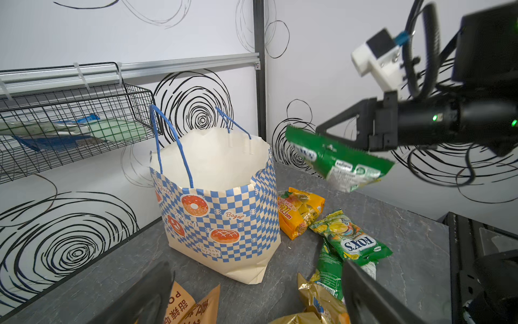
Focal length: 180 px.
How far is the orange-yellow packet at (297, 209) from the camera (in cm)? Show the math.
Physical size ~ 11.0 cm
Endpoints: (282, 195), (311, 222)
Size in pixels = sqrt((311 - 282)**2 + (222 - 195)**2) = 40 px
Distance from the camera = focal length * physical size / size in pixels = 180 * 11.0 / 40 = 49.5 cm
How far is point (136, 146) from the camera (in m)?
0.533
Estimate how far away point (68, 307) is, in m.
0.397
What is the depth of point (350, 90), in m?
0.600
